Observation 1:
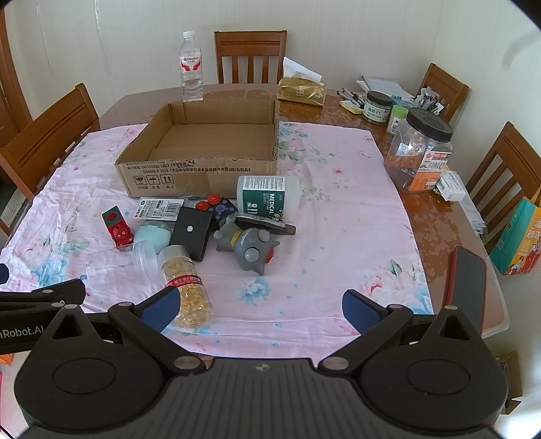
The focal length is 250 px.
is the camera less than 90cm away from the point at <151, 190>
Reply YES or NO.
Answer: YES.
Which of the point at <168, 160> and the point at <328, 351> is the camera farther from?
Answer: point at <168, 160>
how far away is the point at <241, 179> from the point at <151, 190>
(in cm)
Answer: 15.5
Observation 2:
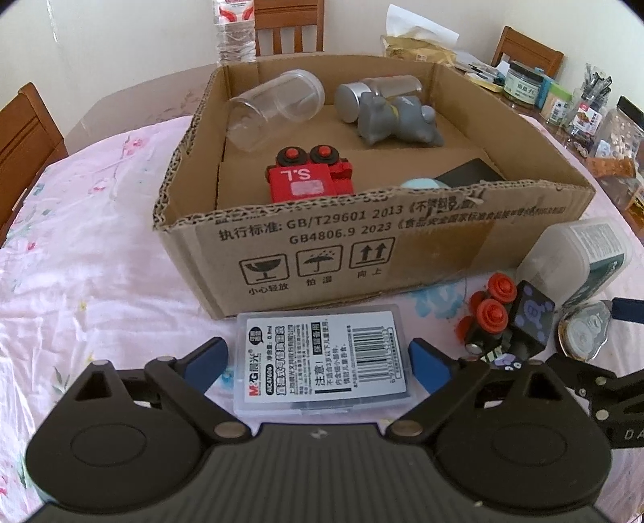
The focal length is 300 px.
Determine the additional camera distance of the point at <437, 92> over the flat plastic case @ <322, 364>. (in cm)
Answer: 15.2
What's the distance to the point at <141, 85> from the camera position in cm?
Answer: 44.0
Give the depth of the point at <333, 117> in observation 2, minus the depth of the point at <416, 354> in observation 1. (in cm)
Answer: 22.4
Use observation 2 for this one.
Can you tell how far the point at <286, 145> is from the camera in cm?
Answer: 24.1
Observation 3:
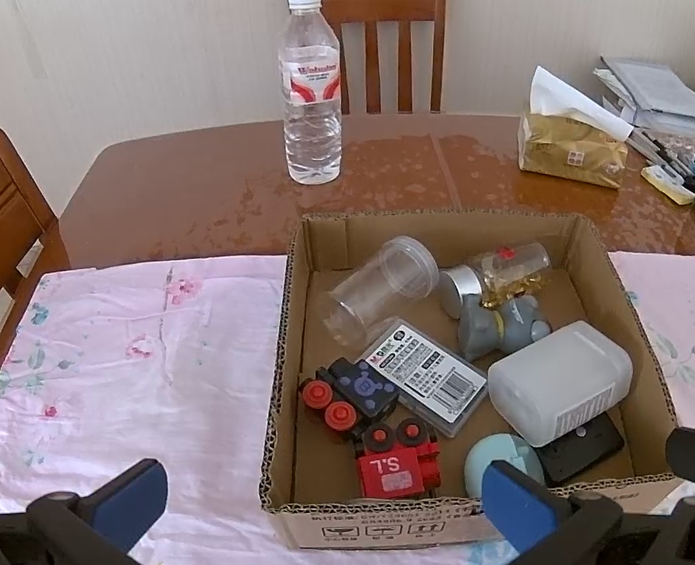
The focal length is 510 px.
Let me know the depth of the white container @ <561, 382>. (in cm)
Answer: 29.3
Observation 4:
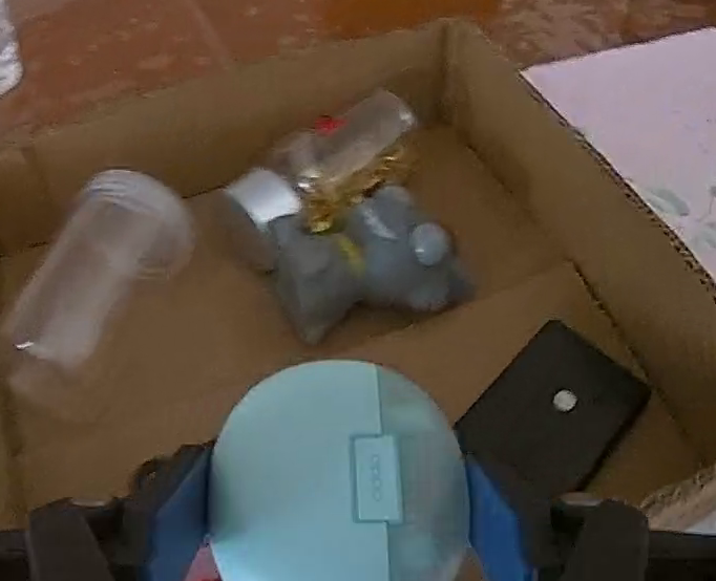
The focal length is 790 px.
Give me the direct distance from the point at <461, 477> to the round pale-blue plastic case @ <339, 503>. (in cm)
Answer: 2.3
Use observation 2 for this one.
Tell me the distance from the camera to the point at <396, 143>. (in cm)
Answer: 24.1
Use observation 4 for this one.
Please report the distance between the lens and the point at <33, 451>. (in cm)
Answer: 27.4
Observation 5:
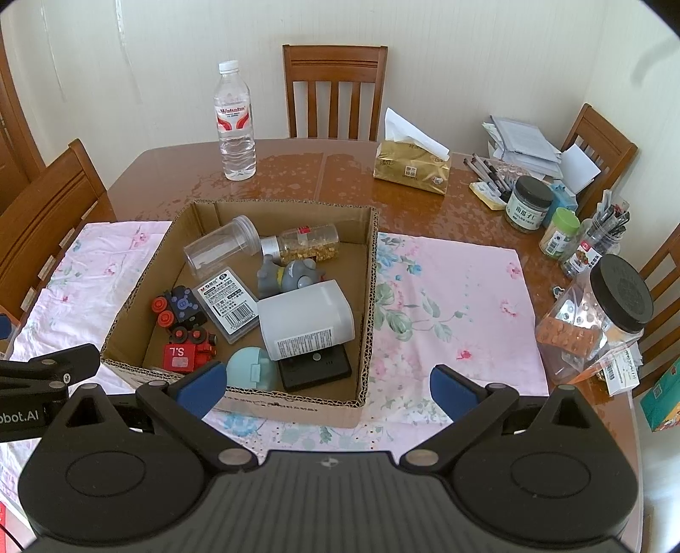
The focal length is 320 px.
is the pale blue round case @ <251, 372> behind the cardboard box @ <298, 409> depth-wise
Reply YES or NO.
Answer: YES.
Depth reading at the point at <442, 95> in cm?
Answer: 102.9
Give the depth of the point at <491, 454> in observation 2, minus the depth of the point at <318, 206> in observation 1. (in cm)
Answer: -33.7
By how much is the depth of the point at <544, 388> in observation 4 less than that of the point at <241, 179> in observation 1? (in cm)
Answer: 5.1
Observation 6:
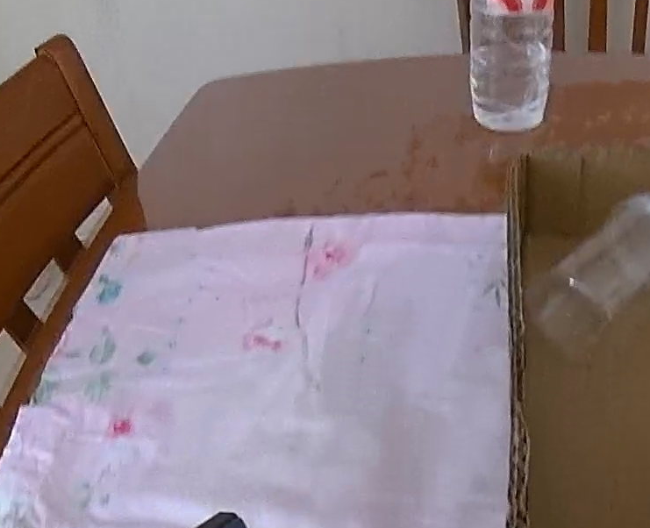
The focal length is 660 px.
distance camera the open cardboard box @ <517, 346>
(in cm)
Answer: 23.9
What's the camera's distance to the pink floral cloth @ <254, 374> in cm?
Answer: 35.1
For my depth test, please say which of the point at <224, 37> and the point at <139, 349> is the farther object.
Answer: point at <224, 37>
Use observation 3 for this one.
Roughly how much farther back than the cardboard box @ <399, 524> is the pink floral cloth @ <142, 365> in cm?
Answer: 14.3
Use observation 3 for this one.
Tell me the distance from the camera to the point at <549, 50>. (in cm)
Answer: 120.7
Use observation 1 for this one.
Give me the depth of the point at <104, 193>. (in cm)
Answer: 39.5
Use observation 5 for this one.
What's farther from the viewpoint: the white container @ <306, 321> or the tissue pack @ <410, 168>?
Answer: tissue pack
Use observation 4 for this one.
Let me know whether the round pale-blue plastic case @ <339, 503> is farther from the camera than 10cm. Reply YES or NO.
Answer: YES.
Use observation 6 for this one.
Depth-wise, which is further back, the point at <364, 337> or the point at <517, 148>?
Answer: point at <517, 148>
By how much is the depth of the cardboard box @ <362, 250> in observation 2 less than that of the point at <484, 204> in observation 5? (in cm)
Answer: 37.6
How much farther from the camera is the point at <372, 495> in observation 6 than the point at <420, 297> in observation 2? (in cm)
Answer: 10.7
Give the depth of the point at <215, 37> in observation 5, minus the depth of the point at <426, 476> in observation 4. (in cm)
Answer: 72.9
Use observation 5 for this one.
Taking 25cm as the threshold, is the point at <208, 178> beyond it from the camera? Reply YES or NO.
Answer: YES.
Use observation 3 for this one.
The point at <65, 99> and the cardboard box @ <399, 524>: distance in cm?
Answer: 143.7
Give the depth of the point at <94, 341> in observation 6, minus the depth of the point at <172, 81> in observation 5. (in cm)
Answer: -60.6
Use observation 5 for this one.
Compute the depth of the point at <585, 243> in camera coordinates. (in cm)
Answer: 35.3
